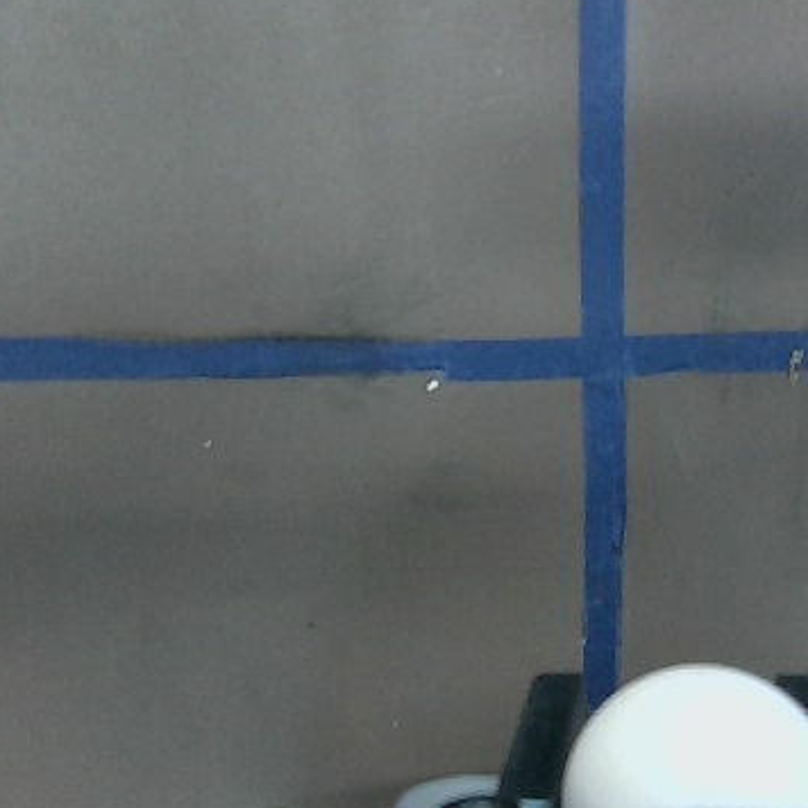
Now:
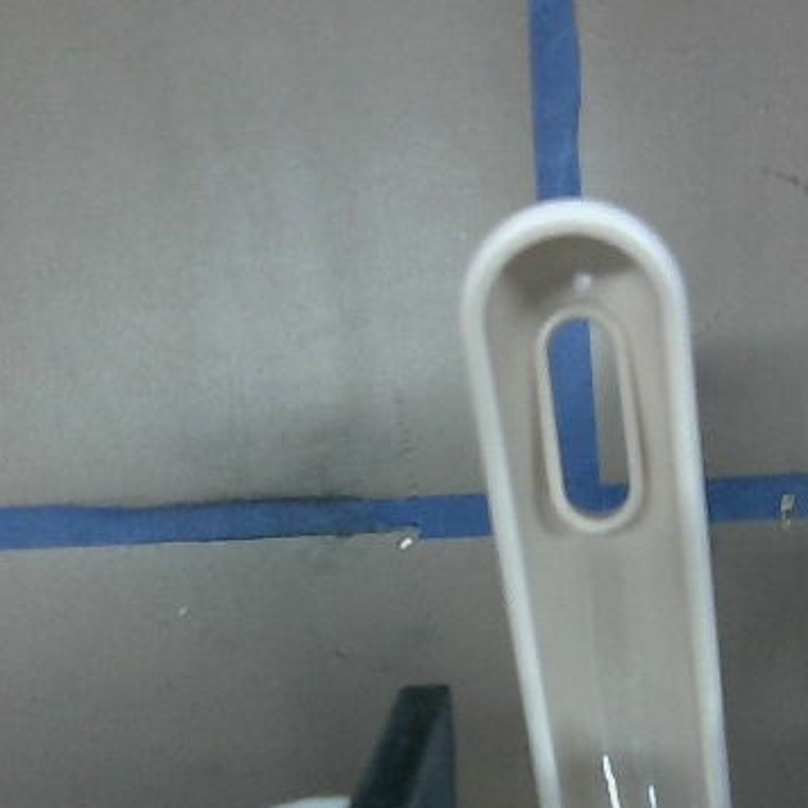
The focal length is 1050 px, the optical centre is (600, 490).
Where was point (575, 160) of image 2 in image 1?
out of view
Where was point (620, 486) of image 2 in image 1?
[644, 338]
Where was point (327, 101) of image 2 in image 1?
out of view
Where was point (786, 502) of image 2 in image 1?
[796, 357]
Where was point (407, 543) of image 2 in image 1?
[433, 385]
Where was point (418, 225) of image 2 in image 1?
[449, 55]
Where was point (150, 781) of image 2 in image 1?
[186, 597]
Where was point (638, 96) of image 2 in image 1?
out of view
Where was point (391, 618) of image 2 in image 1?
[417, 455]
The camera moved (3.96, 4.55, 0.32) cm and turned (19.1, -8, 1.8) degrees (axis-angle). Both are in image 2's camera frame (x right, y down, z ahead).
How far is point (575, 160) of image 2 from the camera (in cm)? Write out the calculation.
In image 1: out of view, so can't triangulate
Depth ≈ 23.1 cm
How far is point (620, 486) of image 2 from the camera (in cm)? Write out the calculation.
In image 1: (644, 338)
Lens distortion: small
Without the rotation = (644, 338) rotated by (-19.1, 8, -1.8) degrees = (796, 689)
Disparity in y = 689 − 486 = 203 px
Pixels from centre = 689 − 490 = 199 px
Depth = (focal length × move down − pixels from centre × move ahead) / disparity = (1050 × 4.55 − 199 × 0.32) / 203 = (4777.5 − 63.68) / 203 = 4713.82 / 203 = 23.2 cm
